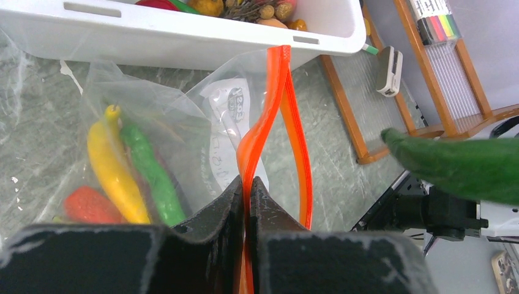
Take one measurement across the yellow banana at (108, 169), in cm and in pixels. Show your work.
Real span ~ 3.4 cm
Endpoints: (95, 173), (127, 165)
Apparent span = sqrt((127 - 95)**2 + (173 - 165)**2) = 33 px
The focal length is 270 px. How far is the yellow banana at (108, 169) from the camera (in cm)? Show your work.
Distance from the camera = focal length * real span / apparent span = 270 * 3.4 / 33 = 27.8 cm
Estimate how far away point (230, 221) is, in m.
0.08
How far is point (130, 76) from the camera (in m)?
0.34
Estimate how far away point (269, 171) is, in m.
0.41
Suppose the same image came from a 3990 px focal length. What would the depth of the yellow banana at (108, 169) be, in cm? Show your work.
Distance from the camera = focal length * real span / apparent span = 3990 * 3.4 / 33 = 411.1 cm
